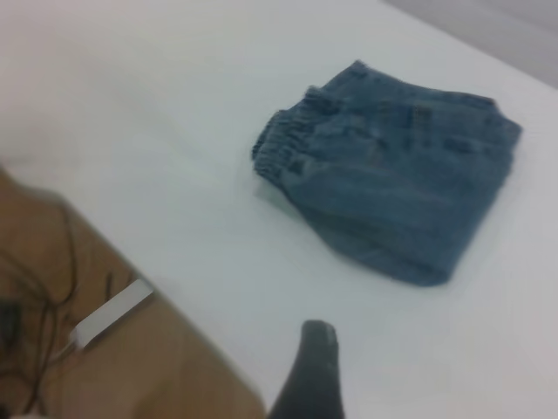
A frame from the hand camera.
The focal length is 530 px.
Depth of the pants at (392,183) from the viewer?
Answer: 0.594 metres
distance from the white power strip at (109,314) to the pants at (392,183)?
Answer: 0.331 metres
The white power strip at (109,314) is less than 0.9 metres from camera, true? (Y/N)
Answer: Y
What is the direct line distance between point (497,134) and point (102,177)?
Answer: 0.480 metres
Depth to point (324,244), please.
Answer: 0.572 metres
